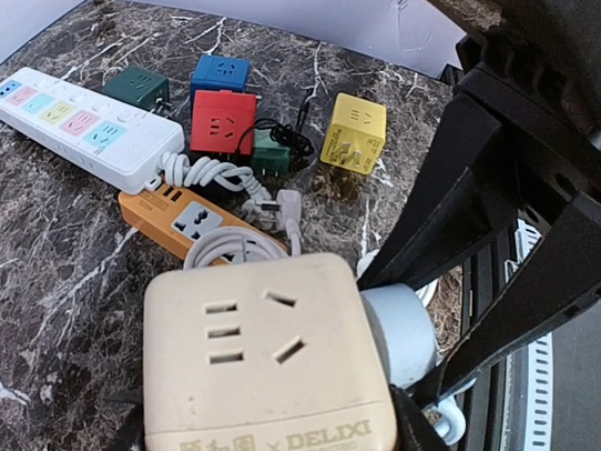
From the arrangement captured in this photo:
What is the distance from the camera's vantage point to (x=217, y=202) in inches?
14.32

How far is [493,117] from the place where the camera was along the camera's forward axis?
0.093 meters

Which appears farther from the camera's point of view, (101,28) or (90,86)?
(101,28)

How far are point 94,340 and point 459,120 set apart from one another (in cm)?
29.9

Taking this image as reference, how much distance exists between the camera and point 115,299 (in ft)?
0.961

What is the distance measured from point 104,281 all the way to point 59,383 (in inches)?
3.88

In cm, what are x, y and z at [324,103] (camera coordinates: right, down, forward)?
(3.3, -16.1, 48.9)

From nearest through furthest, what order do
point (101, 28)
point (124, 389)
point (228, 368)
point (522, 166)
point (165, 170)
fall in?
point (228, 368), point (522, 166), point (124, 389), point (165, 170), point (101, 28)

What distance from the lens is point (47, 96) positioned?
1.151 feet

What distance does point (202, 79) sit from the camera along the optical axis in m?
0.381

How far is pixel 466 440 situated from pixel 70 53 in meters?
0.696

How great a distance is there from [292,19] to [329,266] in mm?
669

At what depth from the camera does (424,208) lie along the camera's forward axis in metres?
0.107

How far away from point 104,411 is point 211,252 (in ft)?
0.507

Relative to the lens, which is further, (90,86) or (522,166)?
(90,86)

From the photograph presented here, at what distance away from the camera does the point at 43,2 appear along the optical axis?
492 mm

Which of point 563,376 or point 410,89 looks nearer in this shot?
point 563,376

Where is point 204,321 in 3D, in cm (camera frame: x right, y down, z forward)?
(-2.2, 2.2, 8.5)

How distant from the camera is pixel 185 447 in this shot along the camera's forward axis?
0.065 meters

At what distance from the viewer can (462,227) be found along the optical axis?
134 mm

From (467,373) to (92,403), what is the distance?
27.2 cm

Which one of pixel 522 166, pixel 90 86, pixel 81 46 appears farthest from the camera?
pixel 81 46

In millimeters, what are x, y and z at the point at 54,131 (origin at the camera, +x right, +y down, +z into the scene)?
(-243, -92, 315)
